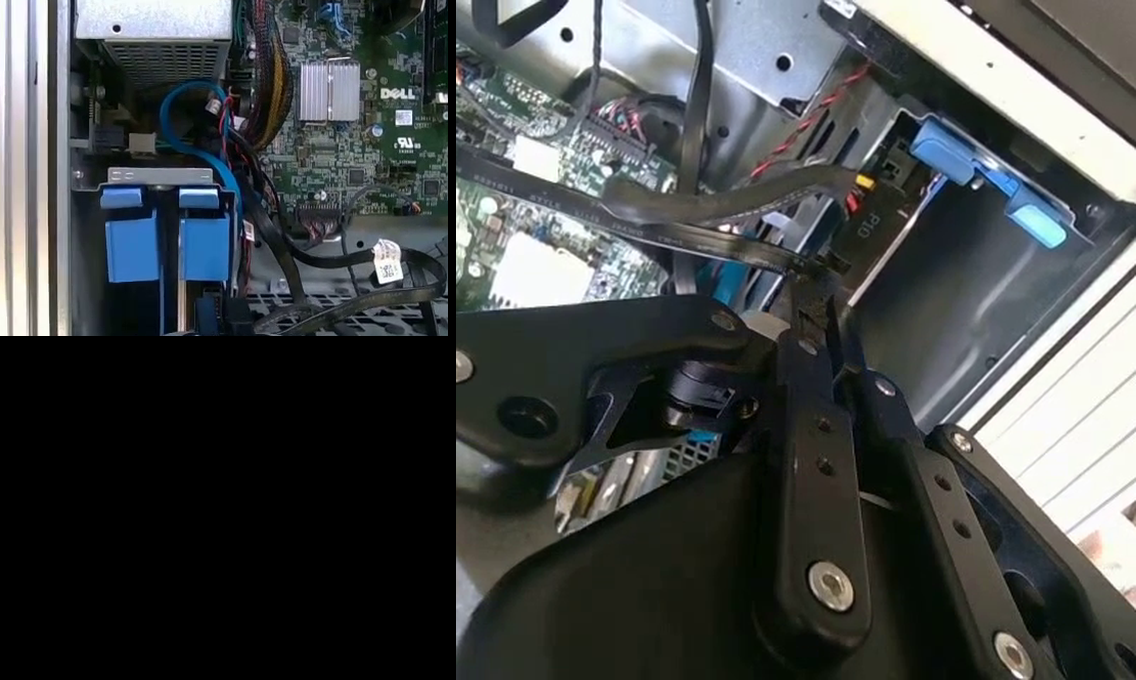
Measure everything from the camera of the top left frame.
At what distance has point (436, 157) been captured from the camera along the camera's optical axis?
0.320m

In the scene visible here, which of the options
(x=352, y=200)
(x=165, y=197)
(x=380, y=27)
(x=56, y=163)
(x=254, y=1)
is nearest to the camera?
(x=56, y=163)

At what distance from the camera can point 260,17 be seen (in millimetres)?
232

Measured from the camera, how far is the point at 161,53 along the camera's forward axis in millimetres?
176

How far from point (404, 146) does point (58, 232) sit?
0.864ft

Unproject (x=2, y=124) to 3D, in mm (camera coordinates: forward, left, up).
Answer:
(311, 178, 35)

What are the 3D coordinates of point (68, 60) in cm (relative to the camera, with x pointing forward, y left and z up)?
(15.6, 6.1, 4.2)

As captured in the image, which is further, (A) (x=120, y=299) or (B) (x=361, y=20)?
(B) (x=361, y=20)

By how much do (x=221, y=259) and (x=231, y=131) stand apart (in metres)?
0.082

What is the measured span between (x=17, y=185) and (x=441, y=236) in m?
0.339

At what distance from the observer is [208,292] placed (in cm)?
17.4

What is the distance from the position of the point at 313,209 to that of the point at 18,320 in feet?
0.825

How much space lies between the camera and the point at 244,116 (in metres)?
0.273

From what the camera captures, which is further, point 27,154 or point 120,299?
point 27,154

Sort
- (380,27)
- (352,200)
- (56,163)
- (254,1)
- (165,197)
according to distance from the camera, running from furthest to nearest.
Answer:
(352,200) → (380,27) → (254,1) → (165,197) → (56,163)

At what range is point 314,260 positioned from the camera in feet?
0.980

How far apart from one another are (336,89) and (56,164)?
0.218 metres

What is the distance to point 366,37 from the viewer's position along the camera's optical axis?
0.316 meters

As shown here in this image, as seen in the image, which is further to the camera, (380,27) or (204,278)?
(380,27)

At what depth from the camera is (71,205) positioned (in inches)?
6.25

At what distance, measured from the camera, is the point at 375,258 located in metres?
0.215

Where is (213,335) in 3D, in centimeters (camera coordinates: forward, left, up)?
(11.9, 0.3, -5.0)

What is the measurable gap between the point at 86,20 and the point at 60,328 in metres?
0.122
